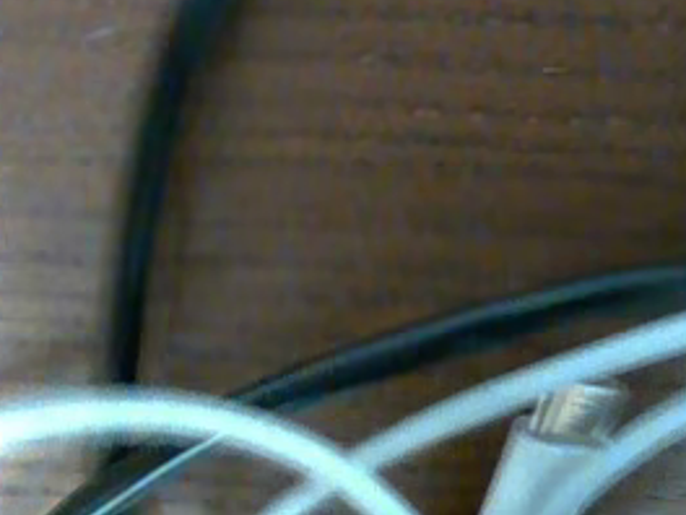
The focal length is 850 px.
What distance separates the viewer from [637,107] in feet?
0.259

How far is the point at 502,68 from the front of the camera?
0.081 m

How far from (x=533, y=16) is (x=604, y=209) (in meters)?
0.020

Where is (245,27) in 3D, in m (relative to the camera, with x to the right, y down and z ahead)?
(-0.009, -0.022, 0.084)

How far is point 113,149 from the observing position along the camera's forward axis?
0.089 metres

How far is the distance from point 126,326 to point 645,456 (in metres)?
0.057

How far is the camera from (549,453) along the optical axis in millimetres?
85

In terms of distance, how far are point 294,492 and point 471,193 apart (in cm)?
3.8

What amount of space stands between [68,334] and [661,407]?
6.3cm

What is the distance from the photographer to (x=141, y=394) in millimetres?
95

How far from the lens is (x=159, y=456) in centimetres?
9.5

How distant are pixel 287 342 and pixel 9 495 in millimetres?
37

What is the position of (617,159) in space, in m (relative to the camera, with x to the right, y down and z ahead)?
(0.027, -0.010, 0.081)

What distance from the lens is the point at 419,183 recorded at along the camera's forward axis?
85 mm

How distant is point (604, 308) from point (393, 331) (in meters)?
0.022

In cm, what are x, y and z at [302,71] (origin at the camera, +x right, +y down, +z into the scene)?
(-0.3, -1.8, 8.4)

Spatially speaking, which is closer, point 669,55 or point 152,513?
point 669,55

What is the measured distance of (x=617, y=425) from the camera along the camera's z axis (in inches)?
3.40

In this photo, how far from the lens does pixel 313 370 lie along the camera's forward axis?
90 mm
